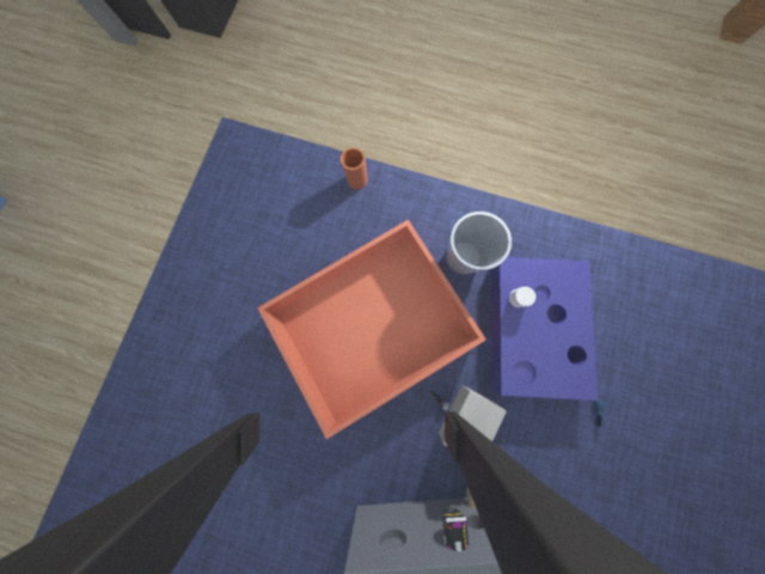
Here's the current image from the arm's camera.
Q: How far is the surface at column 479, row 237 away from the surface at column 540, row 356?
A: about 0.204 m
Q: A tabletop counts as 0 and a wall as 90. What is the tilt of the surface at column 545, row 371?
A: about 0°
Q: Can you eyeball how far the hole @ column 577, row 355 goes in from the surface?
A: about 0.030 m
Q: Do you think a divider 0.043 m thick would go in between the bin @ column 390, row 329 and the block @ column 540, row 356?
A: no
